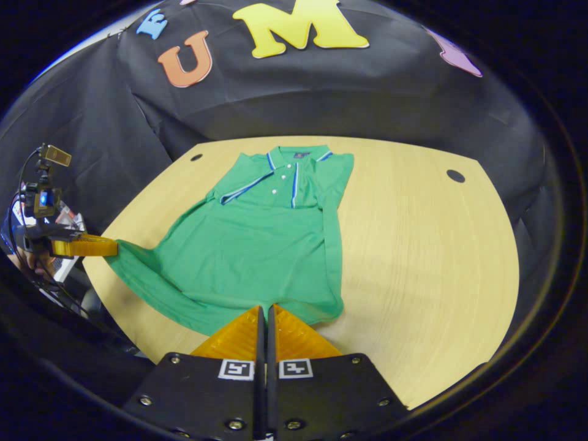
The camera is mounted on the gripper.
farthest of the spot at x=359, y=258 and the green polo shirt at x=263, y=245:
The green polo shirt at x=263, y=245.
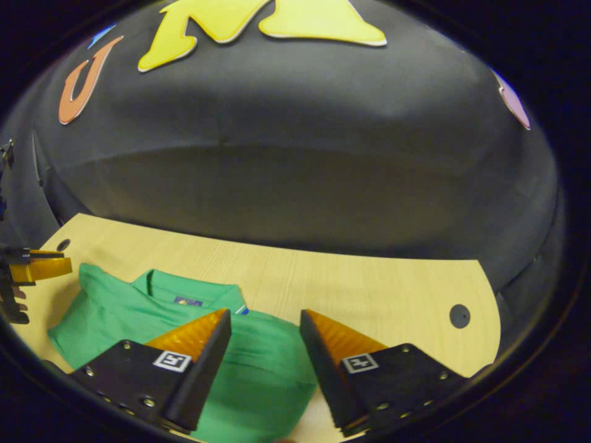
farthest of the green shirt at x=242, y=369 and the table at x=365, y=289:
The table.
